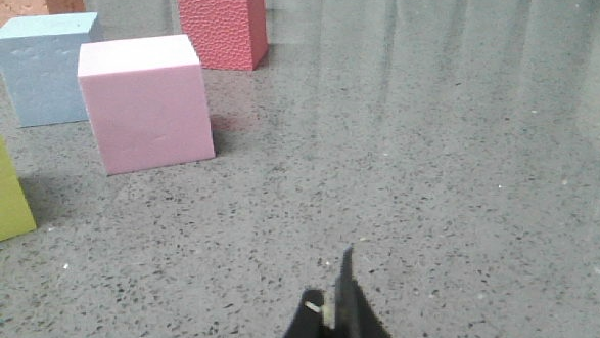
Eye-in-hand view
<question>Listing them left to right as the camera sees them, which should I name first, the yellow cube at 16,220 or the pink cube at 141,86?</question>
<answer>the yellow cube</answer>
<question>Someone behind the camera is looking at the yellow cube at 16,220. Which way should they turn their head to see the pink cube at 141,86, left or right?</question>
<answer>right</answer>
<question>Counting pixel rows from the top of the image, which of the yellow cube at 16,220 or the pink cube at 141,86 has the higher row index?</question>
<answer>the yellow cube</answer>
